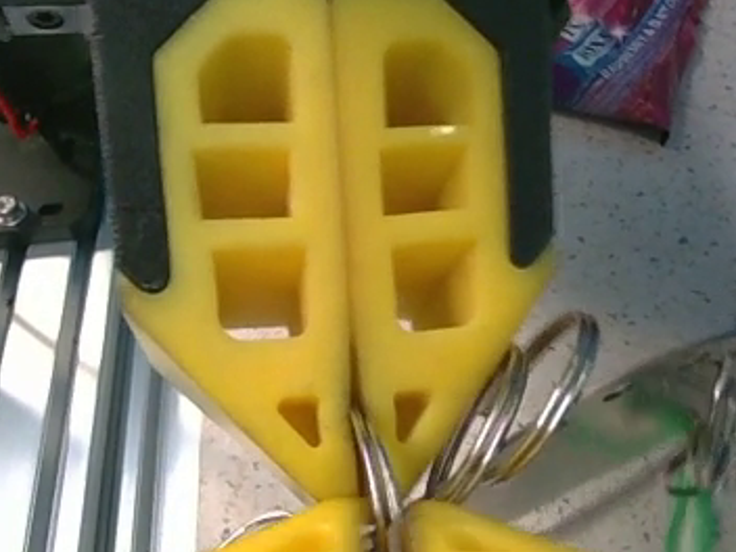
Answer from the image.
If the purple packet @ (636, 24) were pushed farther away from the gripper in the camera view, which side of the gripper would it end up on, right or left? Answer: Right
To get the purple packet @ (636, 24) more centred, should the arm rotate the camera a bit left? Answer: No
